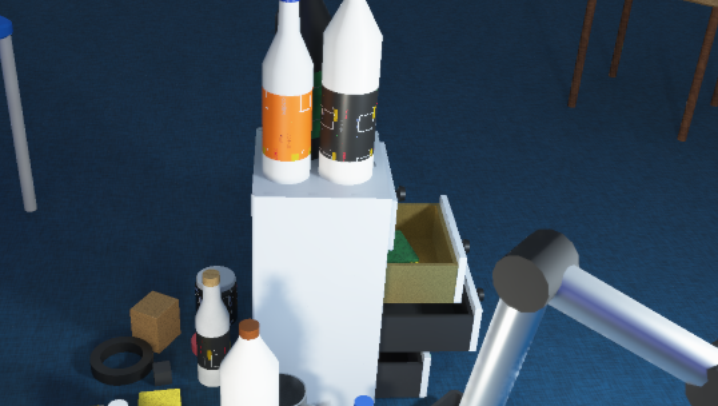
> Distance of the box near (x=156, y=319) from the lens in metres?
1.62 m
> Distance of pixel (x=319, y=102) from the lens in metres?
1.39 m
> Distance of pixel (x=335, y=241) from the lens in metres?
1.36 m
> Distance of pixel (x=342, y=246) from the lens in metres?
1.37 m
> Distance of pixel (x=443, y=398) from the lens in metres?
1.51 m
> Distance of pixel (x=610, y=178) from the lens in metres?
2.41 m
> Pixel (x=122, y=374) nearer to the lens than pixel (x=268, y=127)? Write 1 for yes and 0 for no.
0
